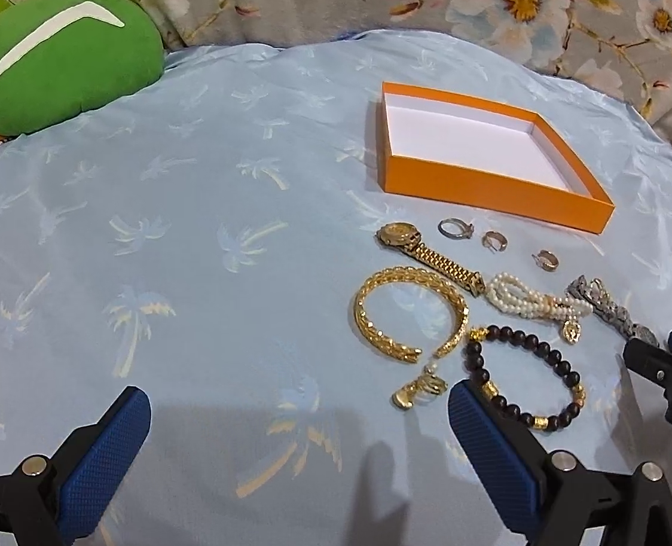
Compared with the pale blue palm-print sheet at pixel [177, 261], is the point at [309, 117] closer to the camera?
no

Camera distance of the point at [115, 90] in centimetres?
41.6 centimetres

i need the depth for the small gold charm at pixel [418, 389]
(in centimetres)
15.7 centimetres

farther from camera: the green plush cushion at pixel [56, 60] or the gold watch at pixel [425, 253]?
the green plush cushion

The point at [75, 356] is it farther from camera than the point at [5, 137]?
no

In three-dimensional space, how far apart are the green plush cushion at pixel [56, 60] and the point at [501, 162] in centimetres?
58.8 centimetres

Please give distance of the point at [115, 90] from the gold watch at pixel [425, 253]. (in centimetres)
49.0 centimetres

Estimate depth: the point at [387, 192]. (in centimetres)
26.8 centimetres

